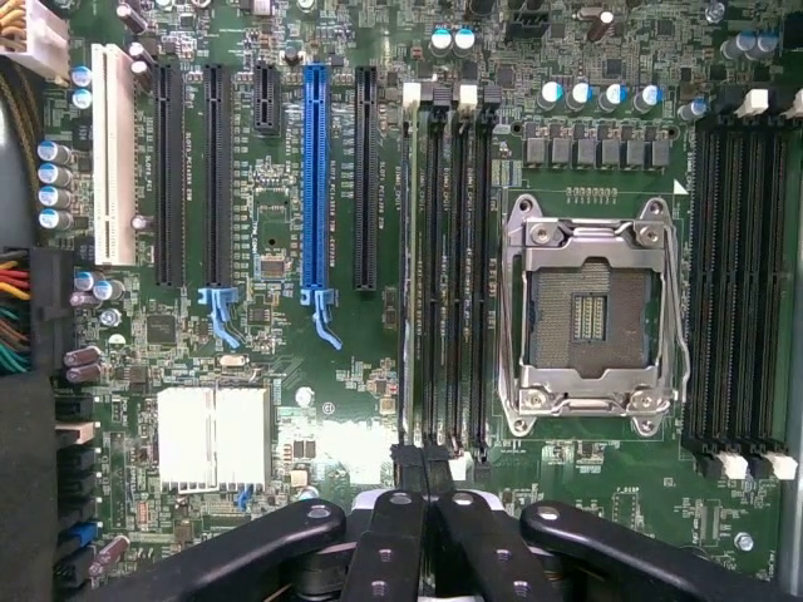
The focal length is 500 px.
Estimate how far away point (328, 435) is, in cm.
21.3
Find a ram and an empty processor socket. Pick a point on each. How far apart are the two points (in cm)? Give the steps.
Ram: at (407, 264), depth ≈ 20.8 cm
Empty processor socket: at (591, 314), depth ≈ 20.9 cm
Gap in the image plane ≈ 8.1 cm
Depth gap = 20.9 − 20.8 = 0.1 cm
Straight-line distance = √(gap in the image plane² + depth gap²) = √(8.1² + 0.1²) = 8.1 cm
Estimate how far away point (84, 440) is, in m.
0.21
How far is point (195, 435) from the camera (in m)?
0.20
